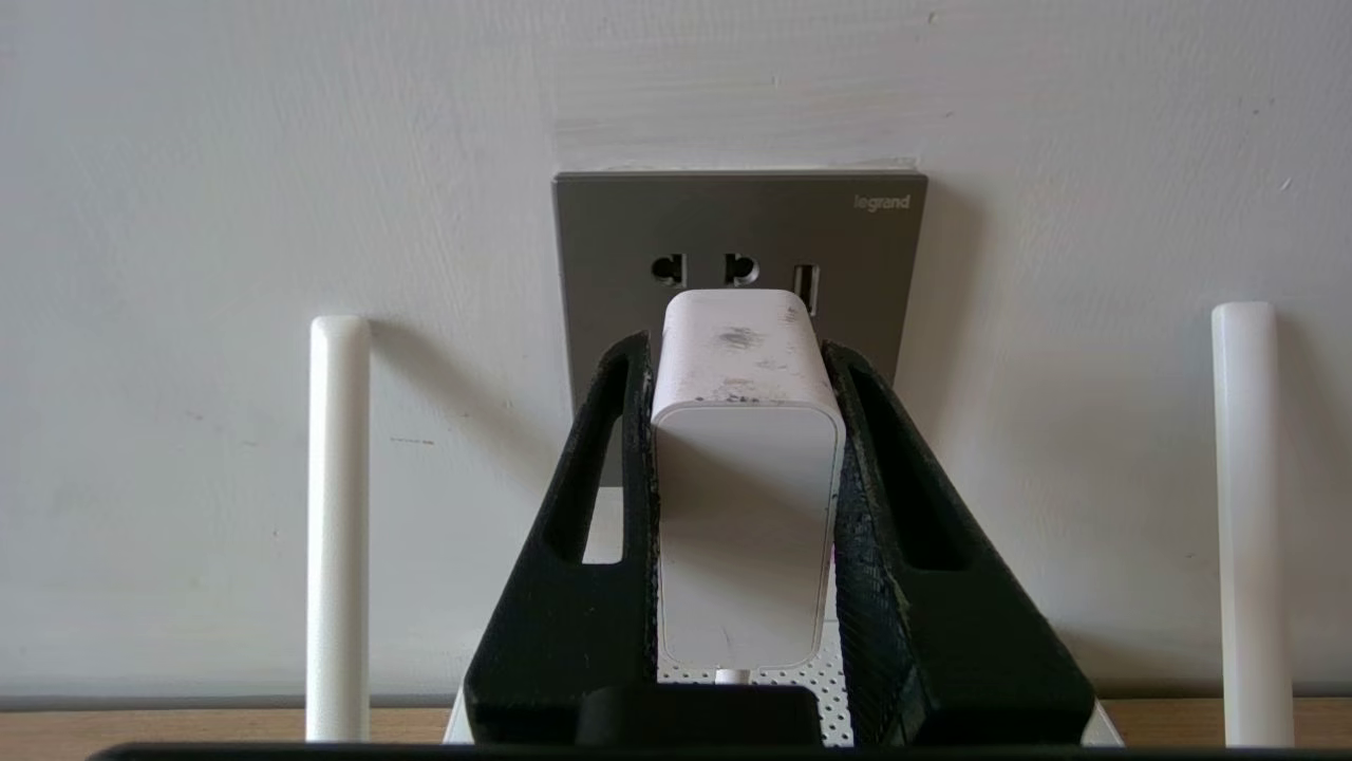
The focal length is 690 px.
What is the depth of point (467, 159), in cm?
16.0
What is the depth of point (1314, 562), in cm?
21.2
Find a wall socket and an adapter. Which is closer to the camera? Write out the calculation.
Wall socket: at (740, 228), depth ≈ 15.8 cm
Adapter: at (745, 466), depth ≈ 10.4 cm
Compare the depths: 10.4 < 15.8
Answer: adapter
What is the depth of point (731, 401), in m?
0.100
